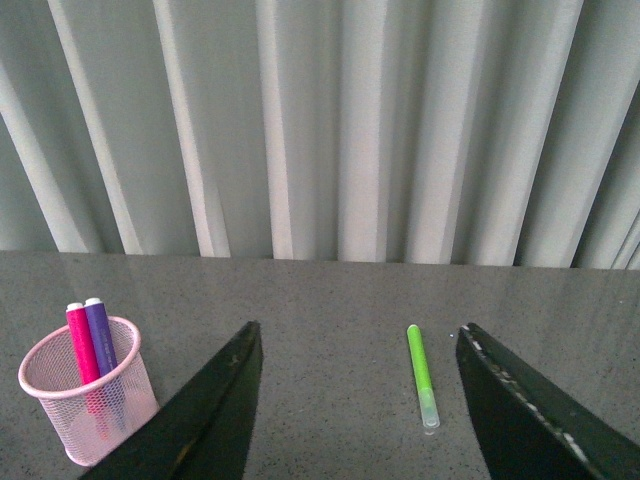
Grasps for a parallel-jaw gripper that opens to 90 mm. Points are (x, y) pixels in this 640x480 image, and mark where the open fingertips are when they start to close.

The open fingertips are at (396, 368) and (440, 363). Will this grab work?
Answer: Yes

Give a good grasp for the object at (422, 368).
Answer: [[403, 373], [436, 374]]

